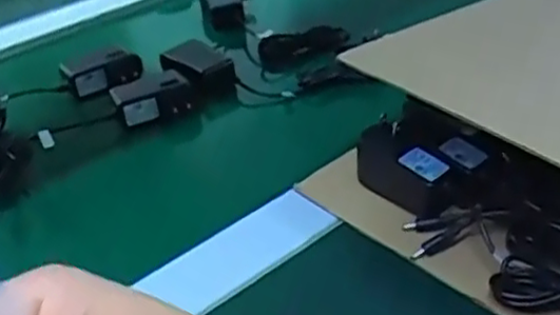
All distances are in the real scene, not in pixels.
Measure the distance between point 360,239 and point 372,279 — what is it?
0.105 ft

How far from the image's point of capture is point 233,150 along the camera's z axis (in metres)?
0.709

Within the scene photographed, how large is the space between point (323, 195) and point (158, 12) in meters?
0.463

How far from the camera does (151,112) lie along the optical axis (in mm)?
648

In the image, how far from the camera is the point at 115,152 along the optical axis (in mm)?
639

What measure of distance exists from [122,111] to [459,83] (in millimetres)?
349

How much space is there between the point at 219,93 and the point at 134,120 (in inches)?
3.46

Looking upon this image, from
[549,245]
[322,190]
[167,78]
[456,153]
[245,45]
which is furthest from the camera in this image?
[245,45]

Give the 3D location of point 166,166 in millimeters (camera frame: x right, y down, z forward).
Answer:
(-108, 9, 688)

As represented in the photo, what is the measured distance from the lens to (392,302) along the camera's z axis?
46.1cm

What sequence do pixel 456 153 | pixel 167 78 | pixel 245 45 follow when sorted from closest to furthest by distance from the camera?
1. pixel 456 153
2. pixel 167 78
3. pixel 245 45

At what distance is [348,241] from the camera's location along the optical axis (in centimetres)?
49.1

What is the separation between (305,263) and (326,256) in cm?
1.5

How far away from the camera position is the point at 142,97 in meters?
0.644

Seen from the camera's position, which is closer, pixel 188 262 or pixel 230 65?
pixel 188 262

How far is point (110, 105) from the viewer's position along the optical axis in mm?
656

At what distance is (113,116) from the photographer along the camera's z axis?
2.086ft

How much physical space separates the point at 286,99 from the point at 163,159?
0.130 m

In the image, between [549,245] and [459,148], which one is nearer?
[549,245]

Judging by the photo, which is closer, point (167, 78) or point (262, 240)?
point (262, 240)

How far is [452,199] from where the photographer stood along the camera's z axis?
48.5 centimetres

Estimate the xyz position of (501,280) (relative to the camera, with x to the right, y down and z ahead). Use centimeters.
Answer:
(13.3, 7.4, 43.2)

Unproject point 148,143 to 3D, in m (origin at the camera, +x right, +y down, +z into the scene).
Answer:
(-0.120, -0.012, 0.659)
